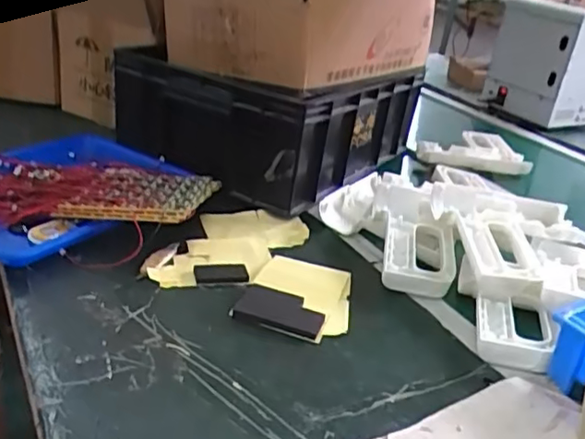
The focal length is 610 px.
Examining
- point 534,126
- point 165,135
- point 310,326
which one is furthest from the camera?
point 534,126

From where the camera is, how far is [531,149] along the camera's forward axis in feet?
4.85

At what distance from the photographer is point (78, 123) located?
3.904 ft

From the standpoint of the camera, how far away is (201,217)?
853 mm

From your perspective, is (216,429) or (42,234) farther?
(42,234)

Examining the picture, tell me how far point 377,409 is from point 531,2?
140.7 cm

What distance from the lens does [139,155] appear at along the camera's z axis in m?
0.99

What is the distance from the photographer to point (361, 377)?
580 mm

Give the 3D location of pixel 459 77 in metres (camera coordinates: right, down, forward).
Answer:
(0.527, -0.448, 1.917)

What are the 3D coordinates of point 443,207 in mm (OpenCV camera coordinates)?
(197, -15, 792)

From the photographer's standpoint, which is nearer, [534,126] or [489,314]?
[489,314]

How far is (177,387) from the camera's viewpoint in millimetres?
533

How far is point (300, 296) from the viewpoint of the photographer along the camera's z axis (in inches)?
27.01

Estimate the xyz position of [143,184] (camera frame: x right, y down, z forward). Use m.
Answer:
(-0.209, -0.049, 0.851)

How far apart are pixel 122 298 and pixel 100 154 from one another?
0.42 meters

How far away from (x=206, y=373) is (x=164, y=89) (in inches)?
20.00

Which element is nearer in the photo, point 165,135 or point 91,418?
point 91,418

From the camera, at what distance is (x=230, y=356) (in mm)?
583

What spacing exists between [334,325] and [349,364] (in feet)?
0.20

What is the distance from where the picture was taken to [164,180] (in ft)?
2.87

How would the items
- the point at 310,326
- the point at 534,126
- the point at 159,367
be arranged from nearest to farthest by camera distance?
the point at 159,367, the point at 310,326, the point at 534,126

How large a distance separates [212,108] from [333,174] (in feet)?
0.96

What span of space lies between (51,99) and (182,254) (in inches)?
25.61
